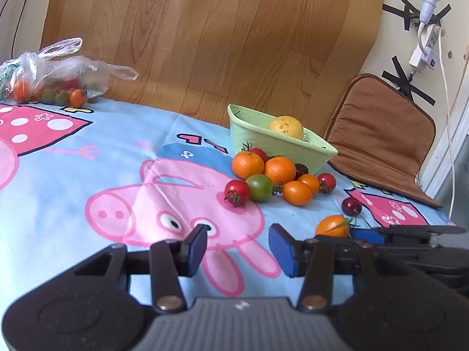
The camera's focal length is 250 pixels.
Input: Does the plastic bag at (66, 81) need moving right or left to be centred horizontally in the frame?
Output: Right.
Input: With an aperture of 6 centimetres, is the gripper too narrow for the green tomato at (260, 184)?
Output: No.
Input: Relative position in the image: is the lemon right or left of the plastic bag at (66, 81)?
Output: Right.
Input: Taking the plastic bag at (66, 81) as the fixed target, in which direction, right or left, must the pale green bowl at (249, 125) travel within the frame?
Output: Left.
Input: Horizontal position check: is the green tomato at (260, 184) right or left of the brown cushion at (382, 135) in the image?
Output: Left.
Input: Looking from the green tomato at (260, 184) in the image, is the pale green bowl at (249, 125) up or down?
Output: Up.
